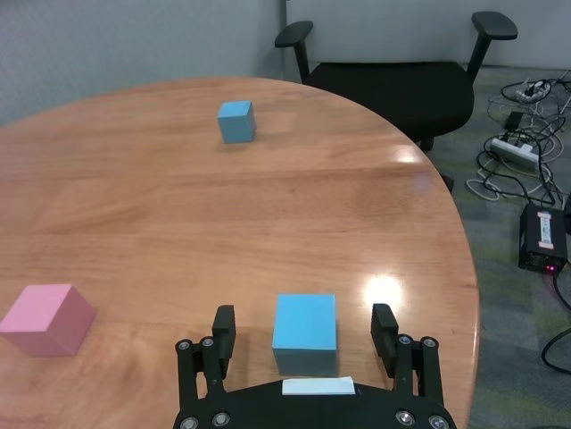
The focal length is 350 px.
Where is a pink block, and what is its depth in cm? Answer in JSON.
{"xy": [48, 321], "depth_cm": 18.5}
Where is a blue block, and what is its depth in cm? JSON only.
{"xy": [236, 121], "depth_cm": 33.6}
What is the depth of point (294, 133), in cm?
35.2
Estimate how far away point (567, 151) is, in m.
1.46
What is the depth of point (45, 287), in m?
0.20
